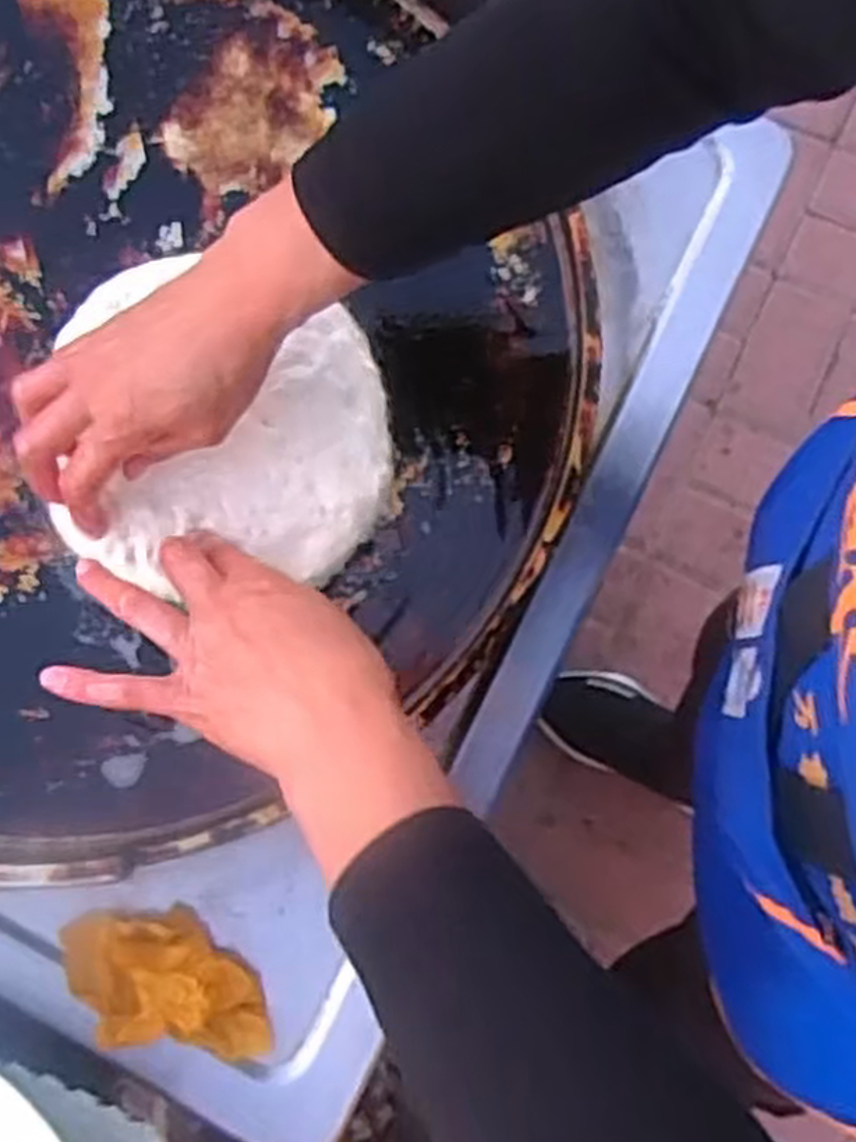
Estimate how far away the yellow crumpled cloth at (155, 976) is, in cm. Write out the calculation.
Endpoints: (68, 988), (263, 990)
Actual size ≈ 9.2 cm
Apparent size = √((263 − 68)² + (990 − 988)²) = 195 px
Focal length ≈ 1080 px
Distance from the camera = focal length × actual size / apparent size = 1080 × 9.2 / 195 = 51.0 cm
